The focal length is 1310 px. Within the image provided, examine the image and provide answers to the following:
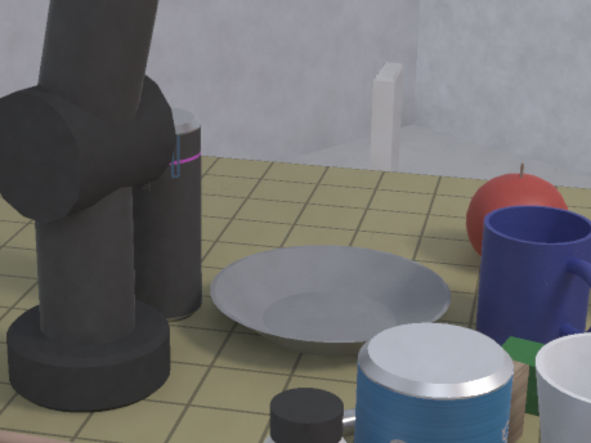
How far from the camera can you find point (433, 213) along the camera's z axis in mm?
1065

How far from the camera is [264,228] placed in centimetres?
102.4

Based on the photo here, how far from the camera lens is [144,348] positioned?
0.749 metres

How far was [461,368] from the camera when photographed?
0.539 m

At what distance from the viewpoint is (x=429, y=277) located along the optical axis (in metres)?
0.881

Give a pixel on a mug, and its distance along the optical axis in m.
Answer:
[538, 276], 0.798 m

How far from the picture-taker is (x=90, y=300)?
2.425 ft

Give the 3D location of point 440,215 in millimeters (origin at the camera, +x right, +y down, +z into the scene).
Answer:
(118, -5, 1060)

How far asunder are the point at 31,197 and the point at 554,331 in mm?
331

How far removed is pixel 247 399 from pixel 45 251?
0.145 meters

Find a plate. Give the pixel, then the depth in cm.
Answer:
[327, 295], 89.6 cm

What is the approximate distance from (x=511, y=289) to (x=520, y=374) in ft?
0.362

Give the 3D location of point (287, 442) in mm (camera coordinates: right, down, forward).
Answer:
(-3, 88, 521)

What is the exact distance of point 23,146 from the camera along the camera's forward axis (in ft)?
2.308

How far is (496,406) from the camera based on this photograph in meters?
0.536
